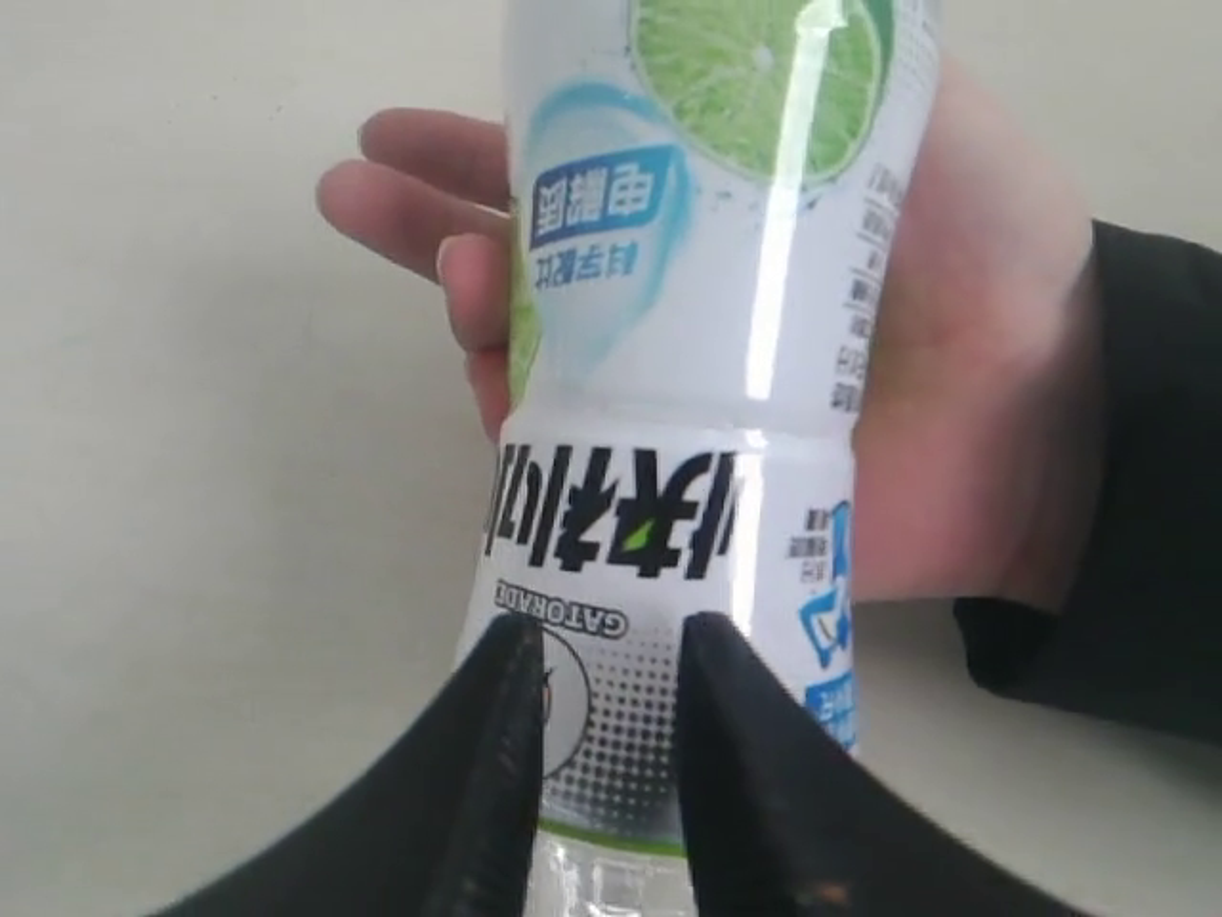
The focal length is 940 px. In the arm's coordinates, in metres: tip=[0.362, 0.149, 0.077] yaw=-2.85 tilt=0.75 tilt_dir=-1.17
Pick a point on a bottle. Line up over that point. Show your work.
Bottle: pixel (715, 151)
Spot straight below the gripper: (603, 671)
Error right in the picture: about 0.015 m
Error up in the picture: about 0.057 m
Picture right, in the arm's axes = (cos(yaw), sin(yaw)) = (cos(-2.85), sin(-2.85)) = (-0.958, -0.287)
Picture up, in the arm's axes = (-sin(yaw), cos(yaw)) = (0.287, -0.958)
Move = error right * picture right + error up * picture up = 0.015 * (-0.958, -0.287) + 0.057 * (0.287, -0.958) = (0.002, -0.059) m
New position = tip + move = (0.362, 0.149) + (0.002, -0.059) = (0.364, 0.090) m
Length of the move = sqrt(0.002^2 + (-0.059)^2) = 0.059 m
Lined up before the move (within 0.02 m)? 0.059 >= 0.02, so no
